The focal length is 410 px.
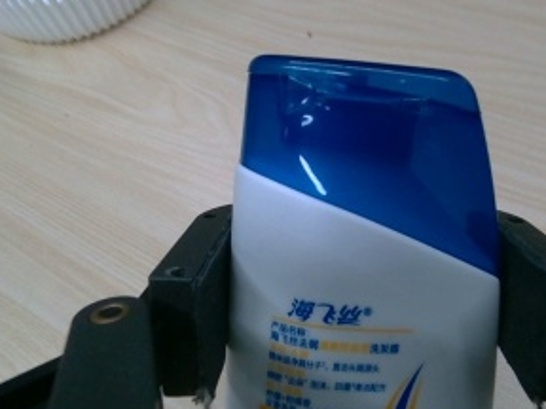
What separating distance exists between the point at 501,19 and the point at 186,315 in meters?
0.298

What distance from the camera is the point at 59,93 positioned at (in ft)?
0.950

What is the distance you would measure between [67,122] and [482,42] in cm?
27.3

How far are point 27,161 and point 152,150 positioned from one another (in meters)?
0.076

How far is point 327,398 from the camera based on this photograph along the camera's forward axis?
7.2cm

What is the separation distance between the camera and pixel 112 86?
28.7cm

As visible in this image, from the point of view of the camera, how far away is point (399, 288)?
0.071 meters

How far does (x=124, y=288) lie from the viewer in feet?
0.675

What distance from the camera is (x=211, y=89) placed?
0.889 feet

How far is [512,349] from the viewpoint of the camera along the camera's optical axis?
76mm

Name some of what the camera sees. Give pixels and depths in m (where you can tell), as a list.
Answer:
- blue cap (374, 177)
- white slatted basket (55, 4): 0.290 m

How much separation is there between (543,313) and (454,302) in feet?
0.049

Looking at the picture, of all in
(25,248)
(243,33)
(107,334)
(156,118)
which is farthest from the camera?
(243,33)

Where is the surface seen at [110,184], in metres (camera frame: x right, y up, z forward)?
(-0.090, 0.011, 0.242)

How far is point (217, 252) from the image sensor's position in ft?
0.262

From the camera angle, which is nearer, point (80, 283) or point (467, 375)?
point (467, 375)

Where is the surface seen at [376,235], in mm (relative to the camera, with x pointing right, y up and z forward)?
(18, -5, 71)
